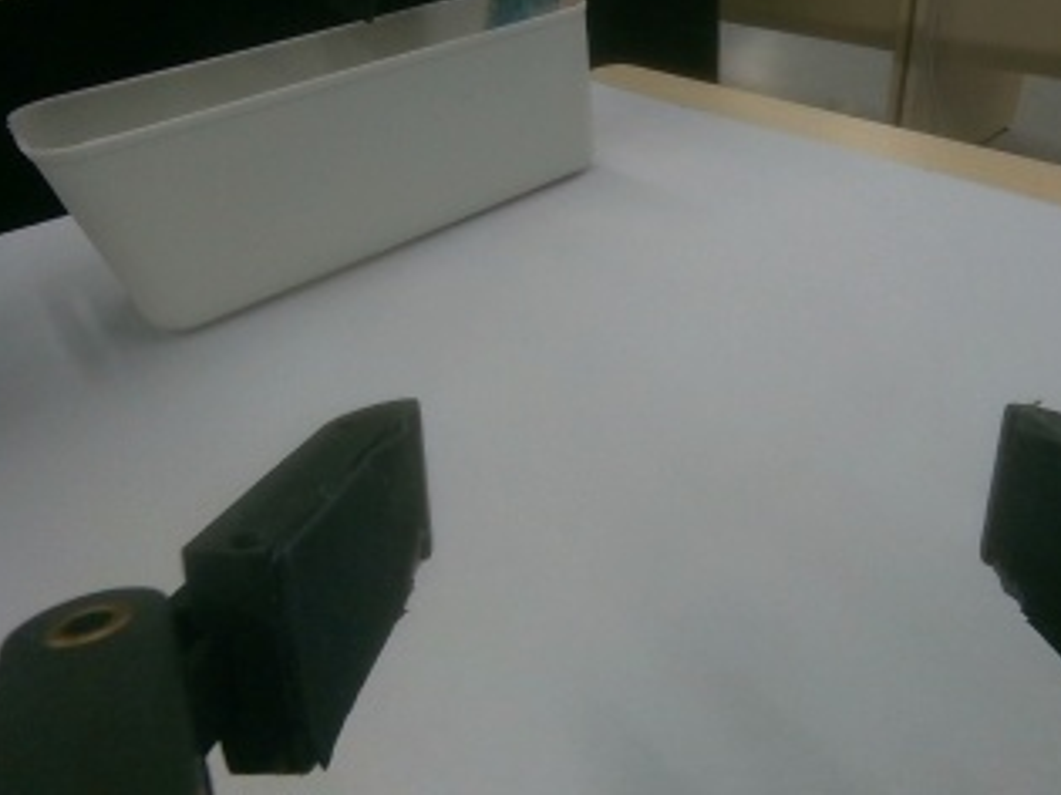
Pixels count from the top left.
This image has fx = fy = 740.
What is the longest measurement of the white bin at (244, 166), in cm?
Around 25.7 centimeters
